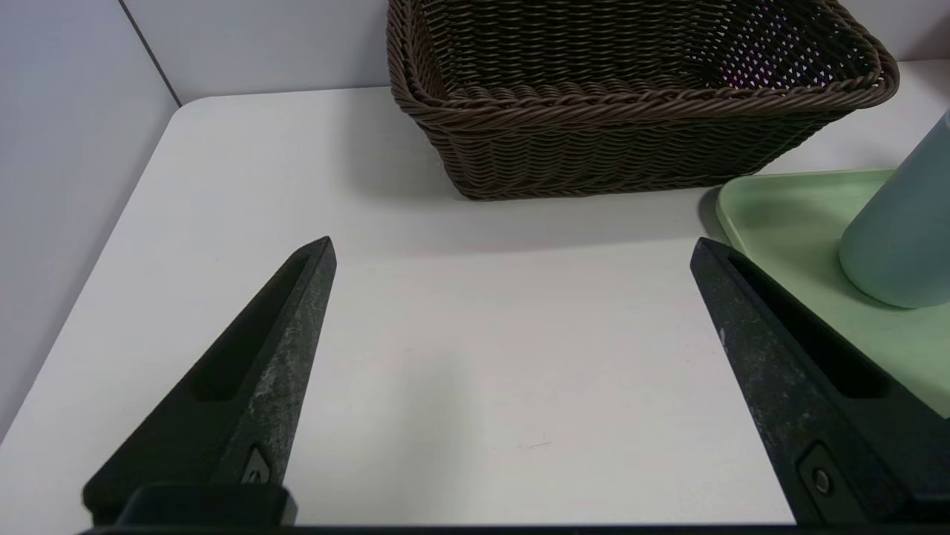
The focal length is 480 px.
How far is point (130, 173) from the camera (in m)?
0.367
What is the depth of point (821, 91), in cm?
26.1
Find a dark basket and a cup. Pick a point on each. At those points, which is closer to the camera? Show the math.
Dark basket: pixel (593, 148), depth ≈ 29.4 cm
Cup: pixel (902, 237), depth ≈ 25.7 cm
Compare the depths: 25.7 < 29.4
Closer: cup
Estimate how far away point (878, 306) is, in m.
0.287
